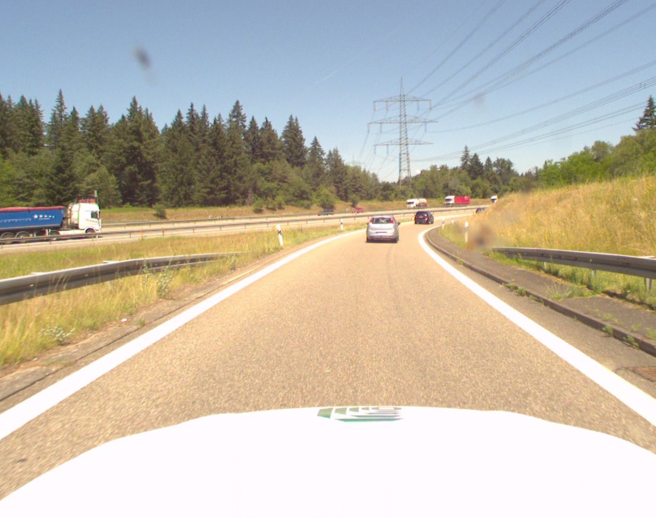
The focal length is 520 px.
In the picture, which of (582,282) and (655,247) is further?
(655,247)

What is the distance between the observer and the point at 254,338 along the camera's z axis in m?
6.61

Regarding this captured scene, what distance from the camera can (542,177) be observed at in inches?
2101

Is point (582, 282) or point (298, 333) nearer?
point (298, 333)

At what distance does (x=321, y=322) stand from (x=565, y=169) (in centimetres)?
4812

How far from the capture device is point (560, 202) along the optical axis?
22.5m

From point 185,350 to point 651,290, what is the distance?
695 cm

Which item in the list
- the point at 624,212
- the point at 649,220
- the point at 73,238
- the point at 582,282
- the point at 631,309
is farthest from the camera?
the point at 73,238

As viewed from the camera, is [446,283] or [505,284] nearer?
[505,284]

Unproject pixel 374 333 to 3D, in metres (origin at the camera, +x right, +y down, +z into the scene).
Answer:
(0.63, 0.95, 6.91)

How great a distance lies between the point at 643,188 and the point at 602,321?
39.2 ft

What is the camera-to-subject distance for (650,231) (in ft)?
43.3

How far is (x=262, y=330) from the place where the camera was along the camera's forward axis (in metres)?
7.11

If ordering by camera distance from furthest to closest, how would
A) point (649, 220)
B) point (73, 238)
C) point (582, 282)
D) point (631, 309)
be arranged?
point (73, 238), point (649, 220), point (582, 282), point (631, 309)

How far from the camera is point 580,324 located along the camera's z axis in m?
7.18

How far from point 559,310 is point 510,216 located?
2249cm

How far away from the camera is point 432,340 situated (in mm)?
6341

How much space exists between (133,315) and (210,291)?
2578mm

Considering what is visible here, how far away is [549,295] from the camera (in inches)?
352

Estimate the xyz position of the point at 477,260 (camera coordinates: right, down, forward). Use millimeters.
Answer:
(4576, 24, 15724)

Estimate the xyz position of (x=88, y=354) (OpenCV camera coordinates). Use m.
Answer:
(-2.66, 1.04, 6.07)

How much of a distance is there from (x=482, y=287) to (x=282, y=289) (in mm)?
4197

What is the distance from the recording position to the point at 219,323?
25.0 feet
